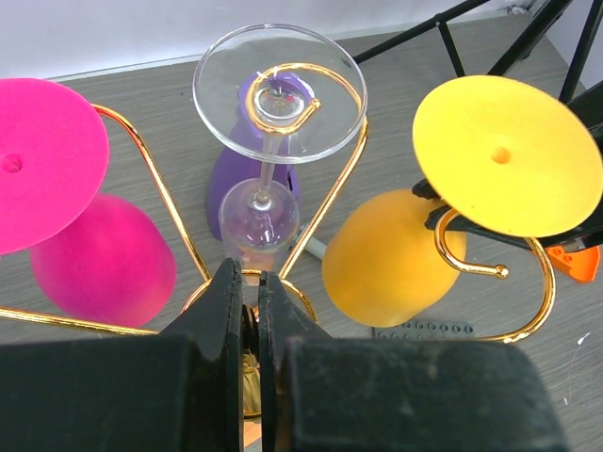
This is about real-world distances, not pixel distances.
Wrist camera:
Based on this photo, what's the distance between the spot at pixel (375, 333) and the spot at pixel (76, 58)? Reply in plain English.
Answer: Approximately 554mm.
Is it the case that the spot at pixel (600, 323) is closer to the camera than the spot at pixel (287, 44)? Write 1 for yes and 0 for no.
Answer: 0
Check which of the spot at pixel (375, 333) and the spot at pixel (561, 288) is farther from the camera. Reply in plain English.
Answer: I think the spot at pixel (561, 288).
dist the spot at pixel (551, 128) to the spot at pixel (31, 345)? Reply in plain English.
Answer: It's about 198mm.
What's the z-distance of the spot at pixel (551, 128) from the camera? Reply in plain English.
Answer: It's roughly 176mm from the lens.
